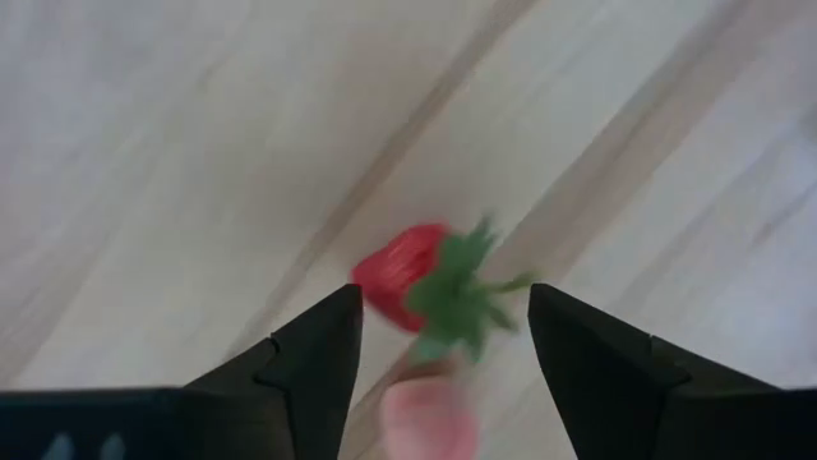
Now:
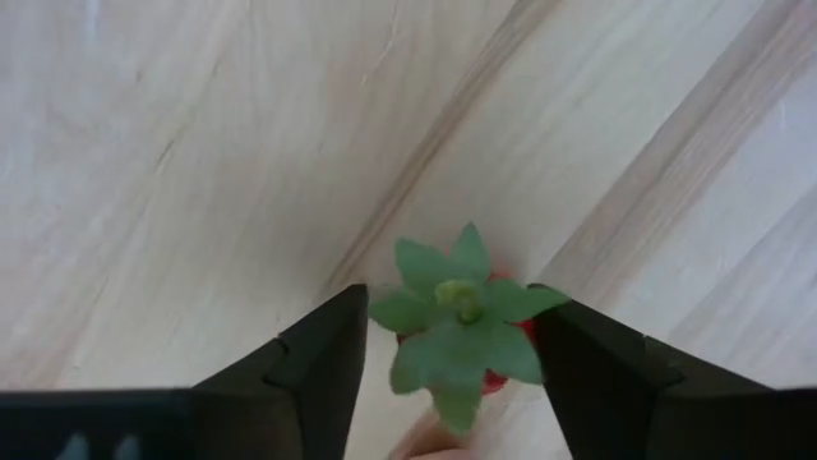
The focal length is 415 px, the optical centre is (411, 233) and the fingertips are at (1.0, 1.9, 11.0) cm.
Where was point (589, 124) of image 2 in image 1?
[560, 101]
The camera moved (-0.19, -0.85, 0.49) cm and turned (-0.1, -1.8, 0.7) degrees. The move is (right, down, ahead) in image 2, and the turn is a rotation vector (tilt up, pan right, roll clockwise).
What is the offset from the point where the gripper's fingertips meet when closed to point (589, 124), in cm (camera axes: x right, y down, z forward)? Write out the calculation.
Match in image 1: (560, 101)
Lens distortion: small
With the camera's turn undone = (560, 101) rotated by (0.1, 1.8, -0.7) degrees = (573, 97)
Parallax in y = 97 - 124 = -27 px
Pixels from centre = 97 - 233 = -136 px
Depth = (focal length * move down - pixels from centre * move ahead) / parallax = (415 * (-0.85) - (-136) * 0.49) / (-27) = (-352.75 - (-66.64)) / (-27) = -286.11 / (-27) = 10.6 cm
Right of the camera = (x - centre x) * depth / focal length = (589 - 411) * 10.6 / 415 = 4.5 cm
Down from the camera = (y - centre y) * depth / focal length = (124 - 233) * 10.6 / 415 = -2.8 cm
From the fingertips = (right, down, depth) - fingertips = (4.5, -2.8, 10.6) - (1.0, 1.9, 11.0) = (3.5, -4.7, -0.4) cm
Would closing now pinch that exact spot? no
